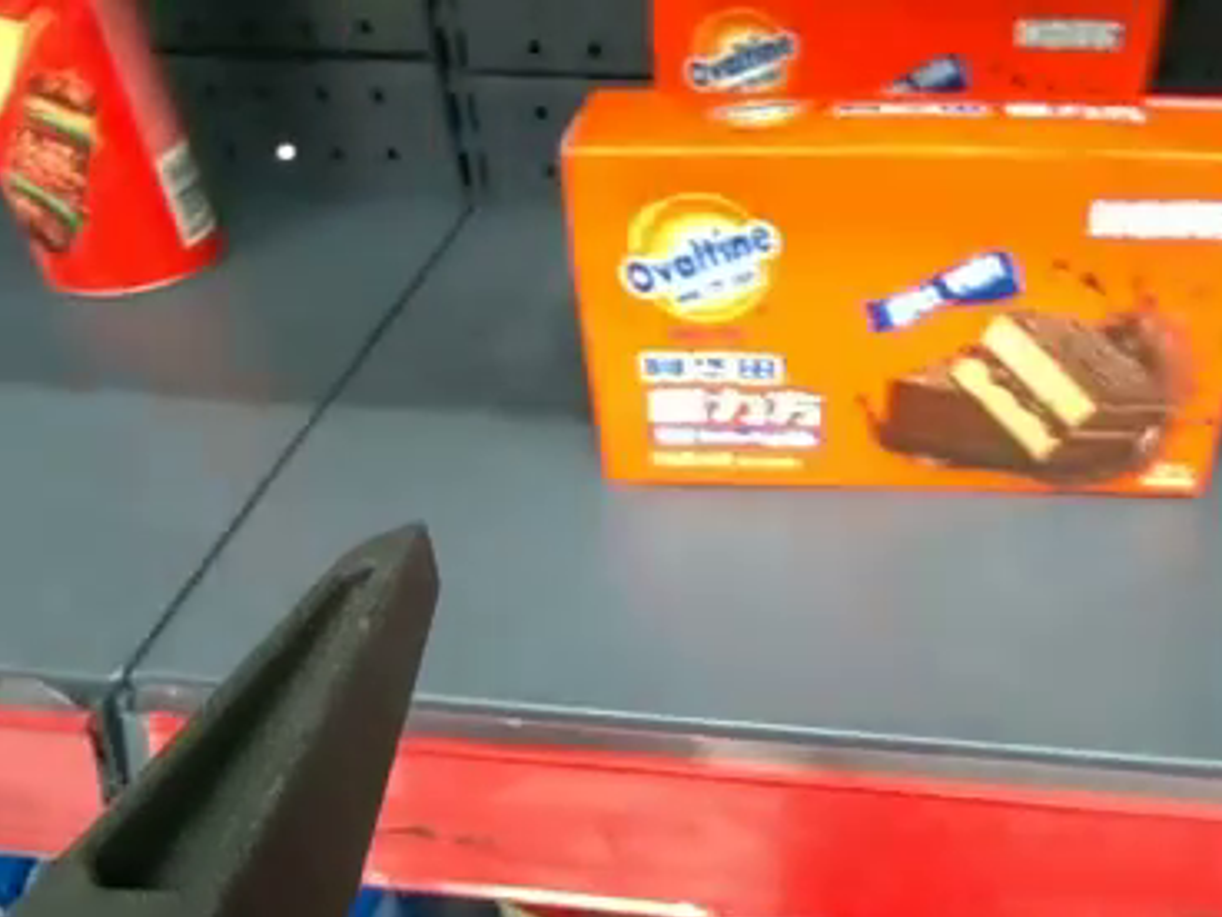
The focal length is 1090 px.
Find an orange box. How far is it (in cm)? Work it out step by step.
Position in the image: (924, 294)
Endpoints: (931, 488), (935, 102)
Size in pixels = sqrt((935 - 931)**2 + (488 - 102)**2) = 386 px
Actual size ~ 10.9 cm
Distance from the camera = focal length * actual size / size in pixels = 1090 * 10.9 / 386 = 30.8 cm
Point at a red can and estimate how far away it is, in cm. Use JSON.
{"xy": [44, 61], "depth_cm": 35.8}
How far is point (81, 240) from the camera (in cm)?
40.0
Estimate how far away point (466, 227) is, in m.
0.46
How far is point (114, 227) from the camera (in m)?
0.40
